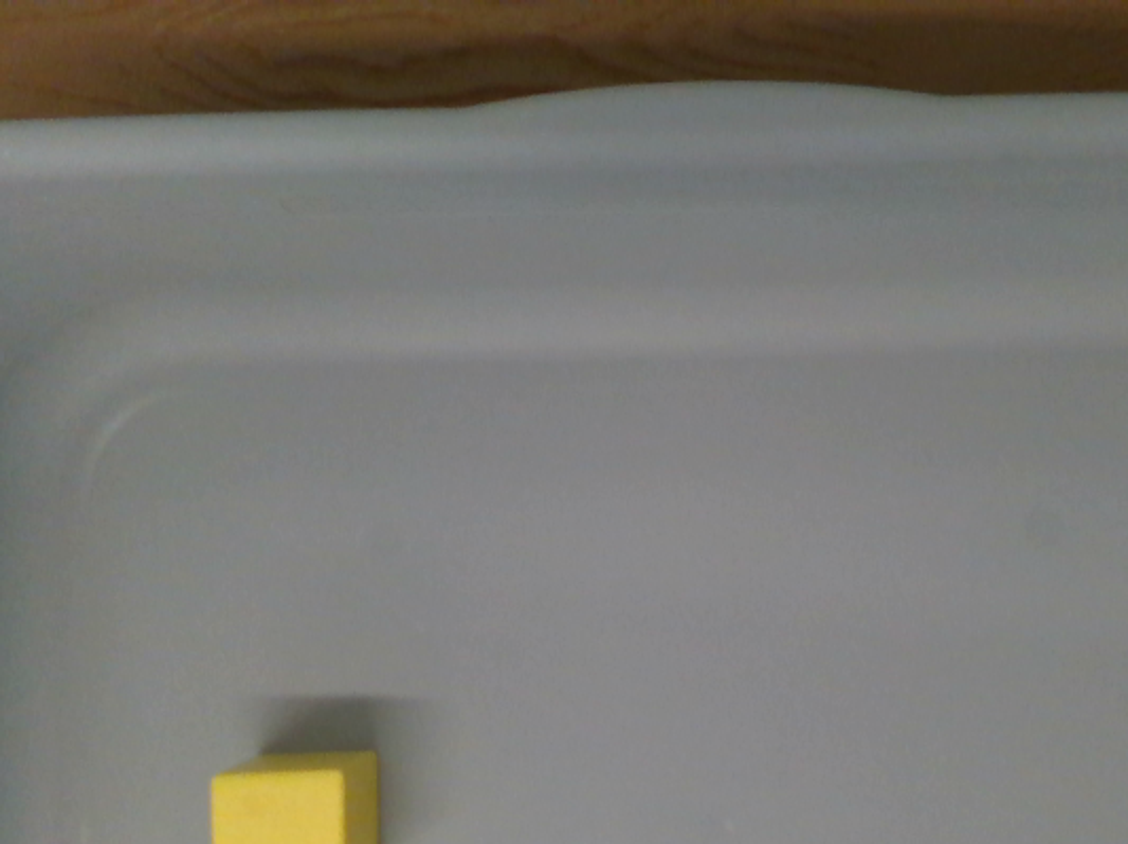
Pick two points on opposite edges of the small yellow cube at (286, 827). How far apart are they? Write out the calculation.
Real size: about 5.6 cm
Endpoints: (212, 830), (377, 825)
Size in the image = sqrt((377 - 212)^2 + (830 - 825)^2) = 165 px
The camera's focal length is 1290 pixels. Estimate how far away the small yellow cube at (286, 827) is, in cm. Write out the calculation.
Depth = focal length * real size / size in the image = 1290 * 5.6 / 165 = 43.8 cm
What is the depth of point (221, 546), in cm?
48.3
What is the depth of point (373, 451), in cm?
48.3
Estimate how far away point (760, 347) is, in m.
0.48
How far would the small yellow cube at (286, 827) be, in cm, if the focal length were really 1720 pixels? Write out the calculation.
Depth = focal length * real size / size in the image = 1720 * 5.6 / 165 = 58.4 cm
